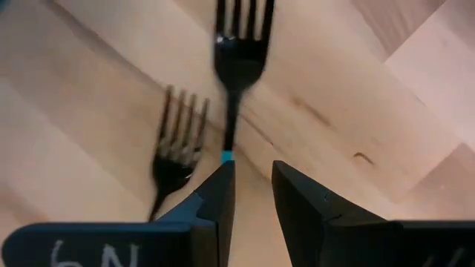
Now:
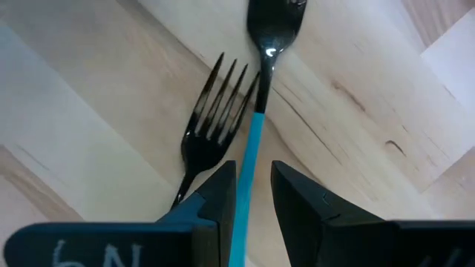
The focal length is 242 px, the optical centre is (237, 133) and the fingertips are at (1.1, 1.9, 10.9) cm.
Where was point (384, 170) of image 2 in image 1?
[355, 183]
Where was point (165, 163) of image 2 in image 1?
[138, 184]
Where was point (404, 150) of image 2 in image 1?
[375, 161]
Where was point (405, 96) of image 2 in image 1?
[371, 107]
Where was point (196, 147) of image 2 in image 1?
[166, 166]
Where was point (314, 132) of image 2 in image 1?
[278, 149]
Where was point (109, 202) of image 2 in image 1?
[90, 219]
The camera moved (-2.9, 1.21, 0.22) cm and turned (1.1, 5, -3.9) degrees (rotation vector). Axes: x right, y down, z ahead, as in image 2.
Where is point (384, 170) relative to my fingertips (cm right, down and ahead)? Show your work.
Match in image 1: (355, 183)
Lens distortion: small
With the camera's turn undone = (355, 183) rotated by (-1.1, -5, 3.9) degrees = (327, 193)
Shift in x = 327 - 384 = -57 px
Pixels from centre = 327 - 237 = 90 px
Depth = (focal length × move right - pixels from centre × move ahead) / shift = (242 × (-2.9) - 90 × 0.22) / (-57) = (-701.8 - 19.8) / (-57) = -721.6 / (-57) = 12.7 cm
Right of the camera = (x - centre x) × depth / focal length = (384 - 237) × 12.7 / 242 = 7.7 cm
Down from the camera = (y - centre y) × depth / focal length = (170 - 133) × 12.7 / 242 = 1.9 cm
Offset = (right, down, depth) - fingertips = (7.7, 1.9, 12.7) - (1.1, 1.9, 10.9) = (6.6, 0.0, 1.8) cm
If I closed now, would that point be between the fingertips? no
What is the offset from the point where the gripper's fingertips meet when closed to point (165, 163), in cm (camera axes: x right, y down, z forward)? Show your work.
Match in image 1: (138, 184)
Lens distortion: small
With the camera's turn undone = (138, 184) rotated by (-1.1, -5, 3.9) degrees = (108, 183)
Shift in x = 108 - 165 = -57 px
Pixels from centre = 108 - 237 = -129 px
Depth = (focal length × move right - pixels from centre × move ahead) / shift = (242 × (-2.9) - (-129) × 0.22) / (-57) = (-701.8 - (-28.38)) / (-57) = -673.42 / (-57) = 11.8 cm
Right of the camera = (x - centre x) × depth / focal length = (165 - 237) × 11.8 / 242 = -3.5 cm
Down from the camera = (y - centre y) × depth / focal length = (163 - 133) × 11.8 / 242 = 1.5 cm
Offset = (right, down, depth) - fingertips = (-3.5, 1.5, 11.8) - (1.1, 1.9, 10.9) = (-4.6, -0.4, 0.9) cm
If I closed now, would that point be between the fingertips? maybe
